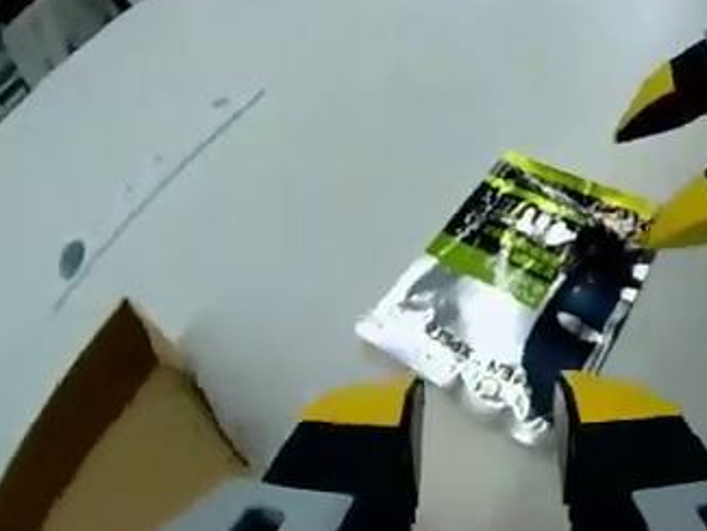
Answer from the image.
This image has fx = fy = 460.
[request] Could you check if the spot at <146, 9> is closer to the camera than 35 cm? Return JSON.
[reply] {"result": false}
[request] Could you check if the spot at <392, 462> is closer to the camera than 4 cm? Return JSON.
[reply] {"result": false}
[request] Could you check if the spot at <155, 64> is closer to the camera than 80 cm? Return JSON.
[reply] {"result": true}
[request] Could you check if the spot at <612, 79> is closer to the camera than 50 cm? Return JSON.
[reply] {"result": true}
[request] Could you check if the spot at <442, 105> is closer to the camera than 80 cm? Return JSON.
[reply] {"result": true}
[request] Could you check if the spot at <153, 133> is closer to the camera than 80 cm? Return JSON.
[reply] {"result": true}
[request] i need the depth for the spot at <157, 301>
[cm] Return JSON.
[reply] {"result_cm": 31.4}
